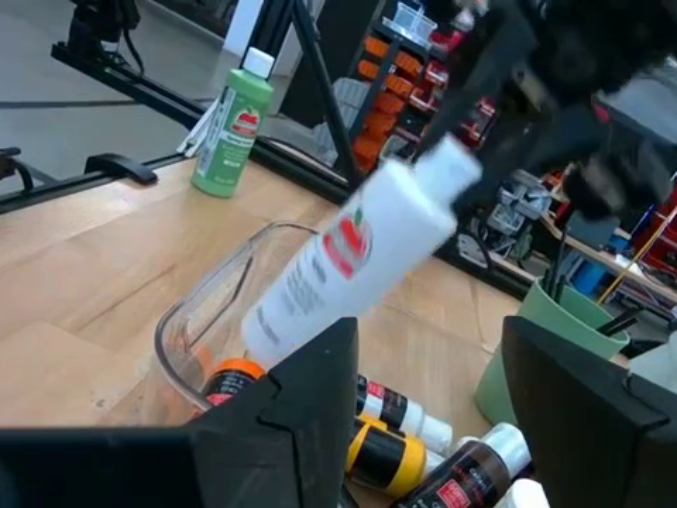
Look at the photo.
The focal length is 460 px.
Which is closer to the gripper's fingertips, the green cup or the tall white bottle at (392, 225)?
The tall white bottle.
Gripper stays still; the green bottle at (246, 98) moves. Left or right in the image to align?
Right.
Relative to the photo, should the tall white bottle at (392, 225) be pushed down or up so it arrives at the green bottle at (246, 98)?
Up.
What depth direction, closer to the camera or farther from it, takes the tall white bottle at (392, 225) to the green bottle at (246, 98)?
Farther.
